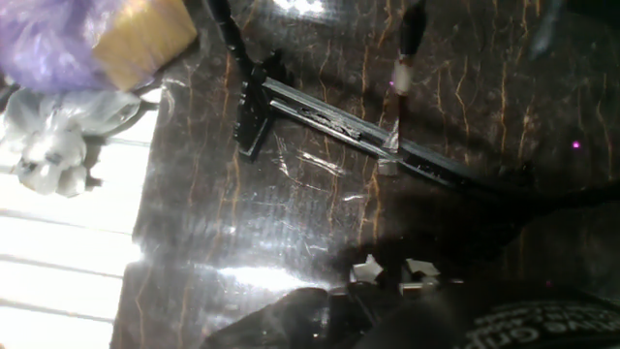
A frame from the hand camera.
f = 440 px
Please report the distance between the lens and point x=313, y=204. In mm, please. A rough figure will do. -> 452
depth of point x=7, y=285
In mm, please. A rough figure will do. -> 443
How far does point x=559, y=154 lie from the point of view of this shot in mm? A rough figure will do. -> 457
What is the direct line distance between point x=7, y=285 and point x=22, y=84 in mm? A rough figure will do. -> 202
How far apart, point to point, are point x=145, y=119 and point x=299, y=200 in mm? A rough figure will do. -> 186
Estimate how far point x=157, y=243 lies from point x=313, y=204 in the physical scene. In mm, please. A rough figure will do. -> 164
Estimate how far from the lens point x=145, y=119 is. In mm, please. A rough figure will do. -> 468
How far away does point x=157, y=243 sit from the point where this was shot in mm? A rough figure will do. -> 448
